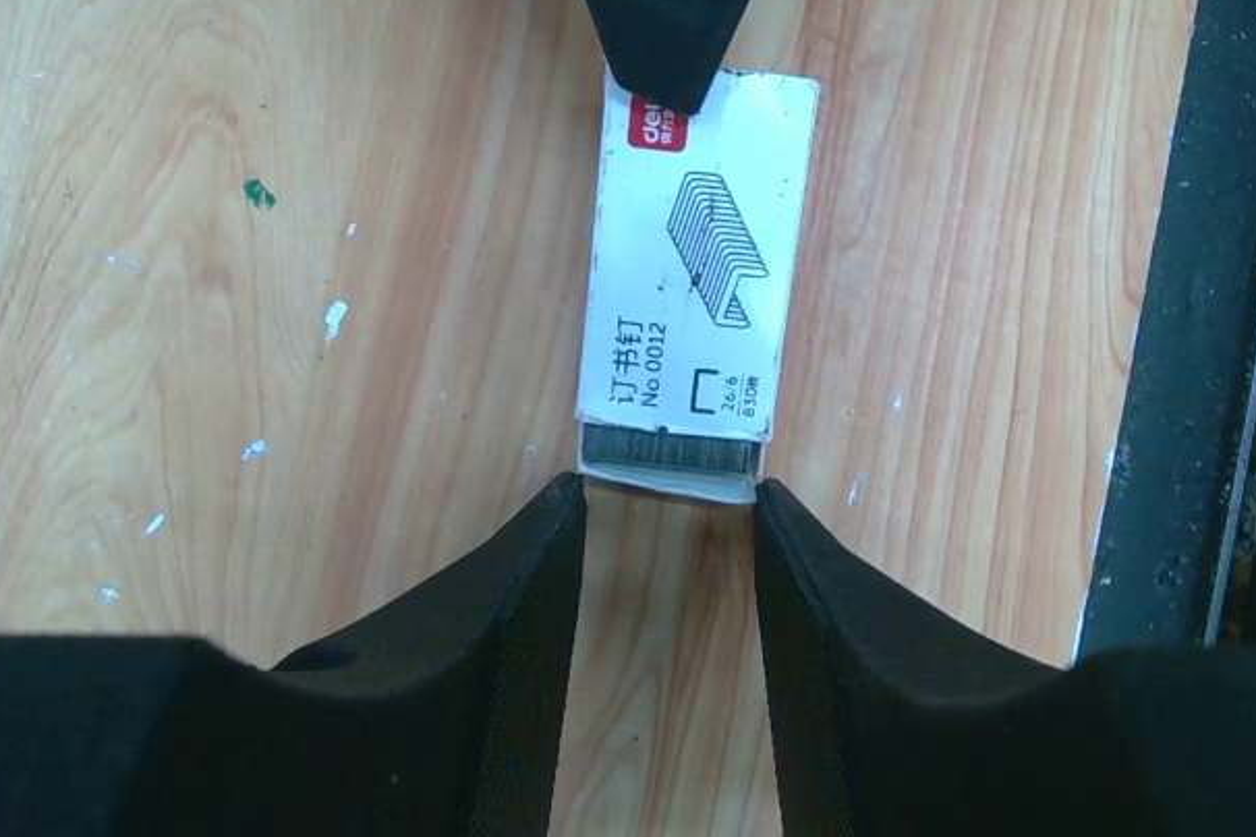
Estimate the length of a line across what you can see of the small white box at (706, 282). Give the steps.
True span ≈ 3.0 cm
Edges: (591, 268), (791, 293)
Span in the image = √((791 − 591)² + (293 − 268)²) = 202 px
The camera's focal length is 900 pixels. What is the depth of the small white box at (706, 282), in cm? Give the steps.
Depth = focal length × true span ÷ span in the image = 900 × 3.0 ÷ 202 = 13.4 cm
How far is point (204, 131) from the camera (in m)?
0.153
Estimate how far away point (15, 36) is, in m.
0.153
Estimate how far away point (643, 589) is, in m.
0.153
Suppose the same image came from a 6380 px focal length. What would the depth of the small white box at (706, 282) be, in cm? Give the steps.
Depth = focal length × true span ÷ span in the image = 6380 × 3.0 ÷ 202 = 94.8 cm
